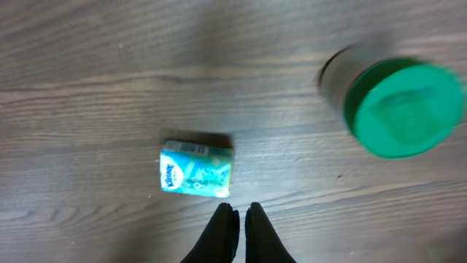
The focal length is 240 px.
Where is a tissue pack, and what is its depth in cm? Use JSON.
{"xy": [198, 168], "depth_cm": 24.4}
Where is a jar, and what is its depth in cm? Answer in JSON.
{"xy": [398, 106], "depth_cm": 14.9}
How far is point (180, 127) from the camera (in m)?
0.255
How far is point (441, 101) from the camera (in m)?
0.146
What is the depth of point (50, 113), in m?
0.251
